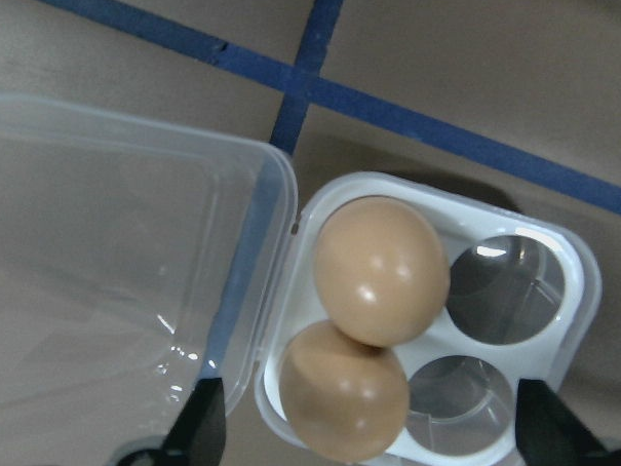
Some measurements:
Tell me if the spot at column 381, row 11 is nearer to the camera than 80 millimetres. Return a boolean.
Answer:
false
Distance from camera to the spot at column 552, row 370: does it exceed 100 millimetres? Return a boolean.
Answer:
true
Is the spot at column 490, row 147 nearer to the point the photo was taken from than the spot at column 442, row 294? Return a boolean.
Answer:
false
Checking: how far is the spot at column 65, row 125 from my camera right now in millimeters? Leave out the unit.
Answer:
185
